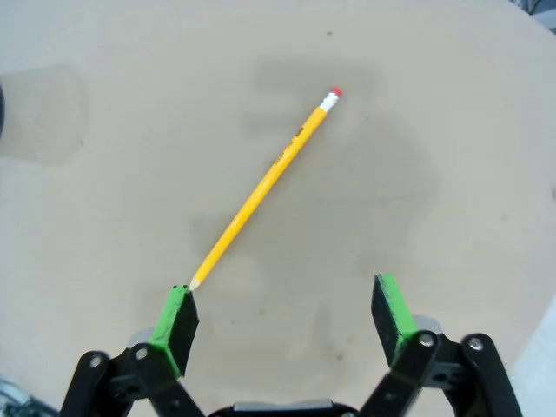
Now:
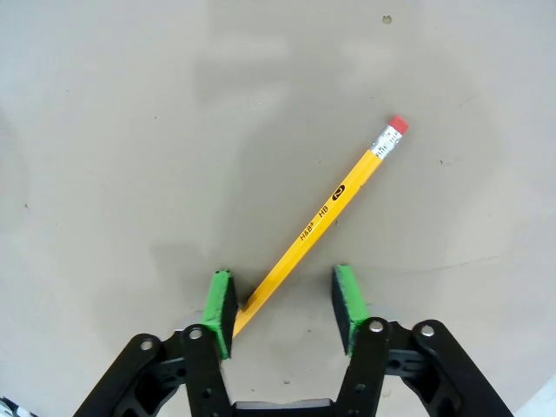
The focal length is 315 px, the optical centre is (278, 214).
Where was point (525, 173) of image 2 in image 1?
[436, 129]
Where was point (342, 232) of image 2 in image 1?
[304, 163]
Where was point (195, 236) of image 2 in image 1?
[206, 163]
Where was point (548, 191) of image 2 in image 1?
[461, 145]
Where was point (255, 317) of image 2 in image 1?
[241, 235]
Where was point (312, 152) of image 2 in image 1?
[284, 107]
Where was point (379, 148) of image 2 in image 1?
[325, 105]
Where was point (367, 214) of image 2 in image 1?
[320, 150]
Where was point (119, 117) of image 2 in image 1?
[169, 81]
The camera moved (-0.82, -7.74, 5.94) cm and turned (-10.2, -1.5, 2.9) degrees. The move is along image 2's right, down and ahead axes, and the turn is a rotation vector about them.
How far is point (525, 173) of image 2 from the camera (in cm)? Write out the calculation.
Match in image 1: (436, 129)
Lens distortion: too large to triangulate
Depth ≈ 11.7 cm
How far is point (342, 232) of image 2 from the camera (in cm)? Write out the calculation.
Match in image 1: (304, 163)
Lens distortion: small
With the camera's turn undone = (304, 163) rotated by (10.2, 1.5, -2.9) degrees = (310, 101)
Shift in y = 101 − 232 = -131 px
Pixels from centre = 101 − 214 = -113 px
Depth = (focal length × move down − pixels from centre × move ahead) / shift = (315 × (-7.74) − (-113) × 5.94) / (-131) = (-2438.1 − (-671.22)) / (-131) = -1766.88 / (-131) = 13.5 cm
